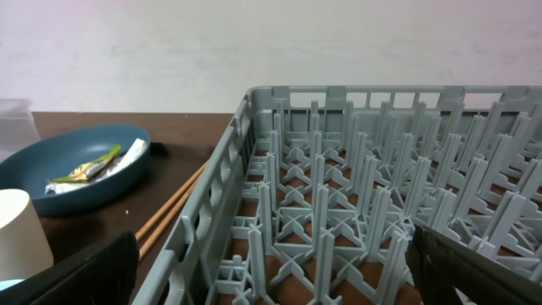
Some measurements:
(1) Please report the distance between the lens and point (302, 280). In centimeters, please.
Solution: 25.4 cm
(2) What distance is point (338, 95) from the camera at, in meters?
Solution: 0.466 m
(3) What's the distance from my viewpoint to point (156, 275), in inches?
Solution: 6.5 in
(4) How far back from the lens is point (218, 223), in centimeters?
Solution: 27.0 cm
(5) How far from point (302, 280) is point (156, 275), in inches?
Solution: 5.5 in
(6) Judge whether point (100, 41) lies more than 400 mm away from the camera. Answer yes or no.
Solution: yes
